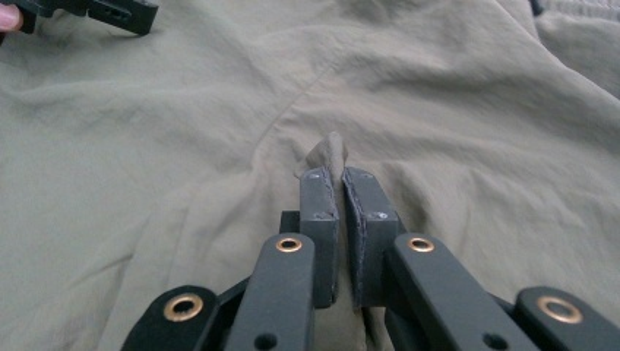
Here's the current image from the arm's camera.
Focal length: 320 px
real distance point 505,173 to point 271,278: 16 cm.
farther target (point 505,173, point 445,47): Point 445,47.
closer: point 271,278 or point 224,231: Point 271,278.
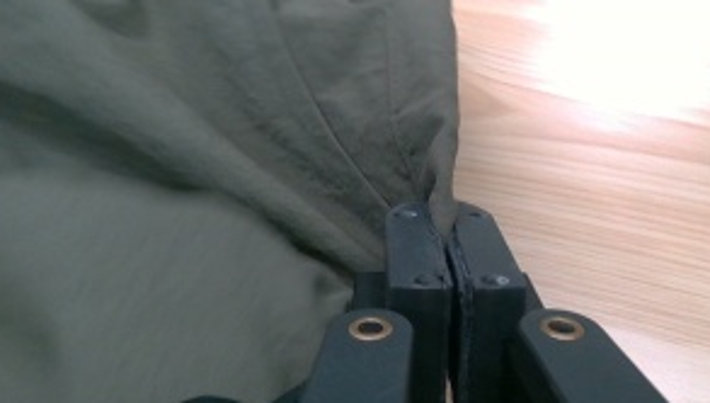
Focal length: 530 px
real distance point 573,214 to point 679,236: 3 cm.
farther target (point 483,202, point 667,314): Point 483,202.
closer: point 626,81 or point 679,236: Point 679,236.
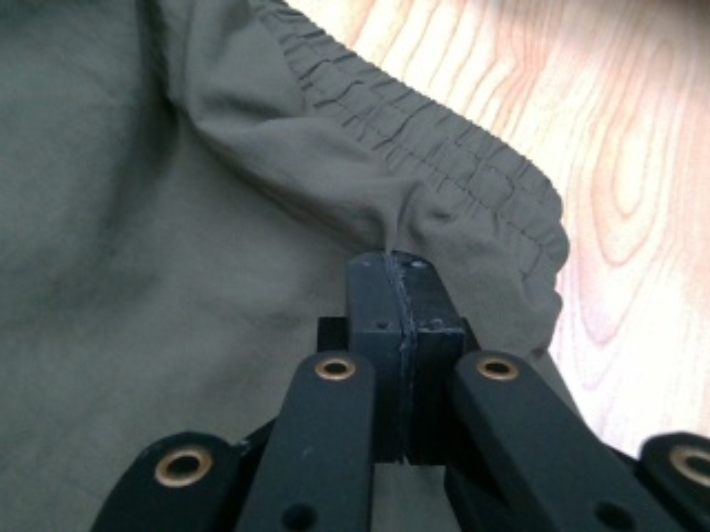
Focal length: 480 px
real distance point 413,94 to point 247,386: 12 cm.
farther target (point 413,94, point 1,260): Point 413,94.
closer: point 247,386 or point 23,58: Point 247,386.
